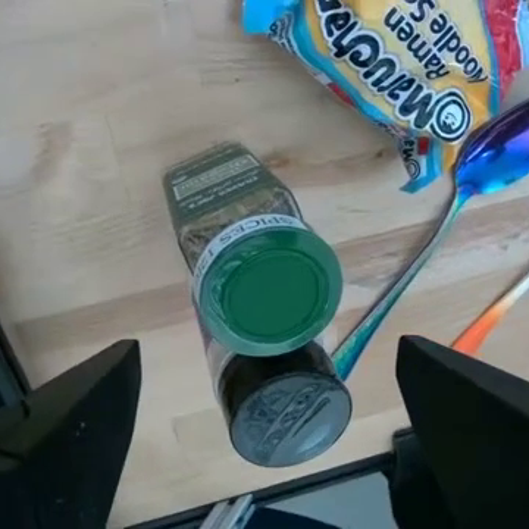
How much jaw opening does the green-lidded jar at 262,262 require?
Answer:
3.7 centimetres.
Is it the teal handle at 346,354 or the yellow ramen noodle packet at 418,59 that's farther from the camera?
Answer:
The teal handle.
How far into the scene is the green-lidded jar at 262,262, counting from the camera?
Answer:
13.7 centimetres.
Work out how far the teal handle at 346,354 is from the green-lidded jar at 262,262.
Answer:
18.0 centimetres.
